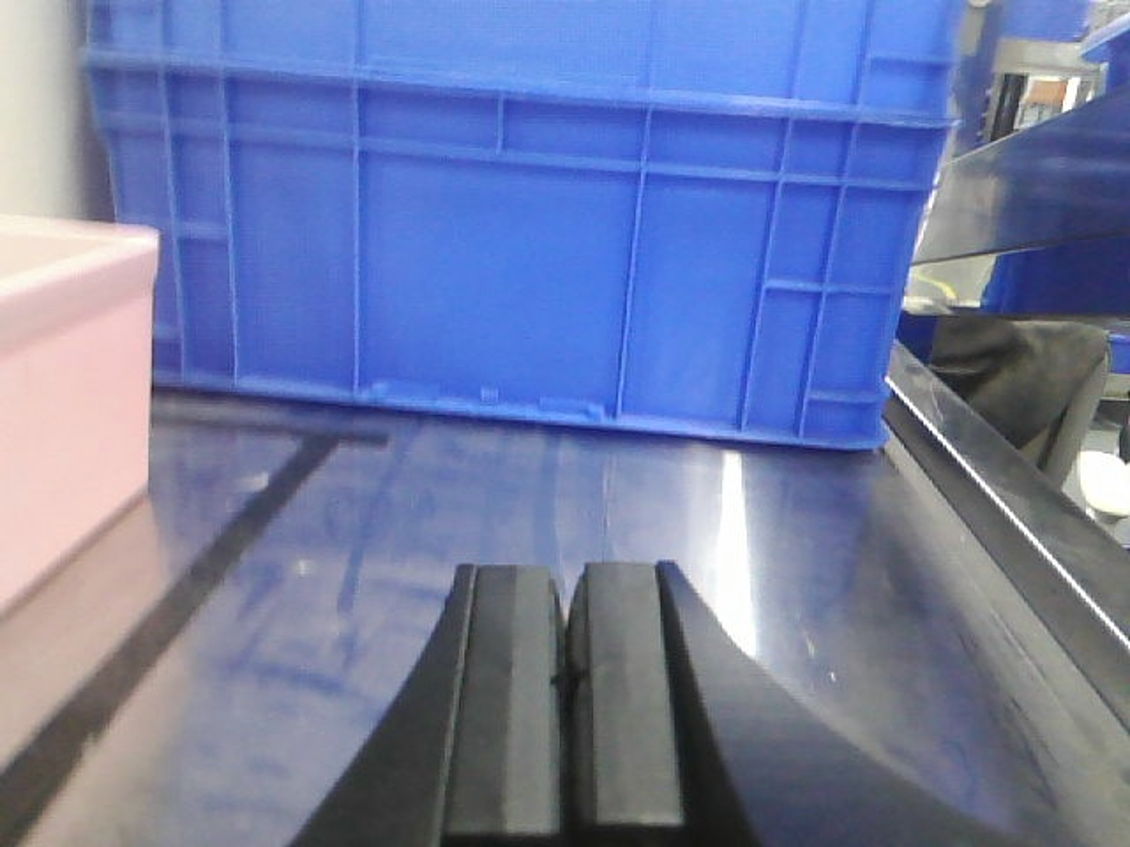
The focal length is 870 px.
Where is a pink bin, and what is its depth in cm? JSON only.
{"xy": [76, 281], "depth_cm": 28.8}
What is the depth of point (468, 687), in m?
0.086
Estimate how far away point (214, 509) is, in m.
0.357
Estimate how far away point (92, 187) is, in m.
0.477
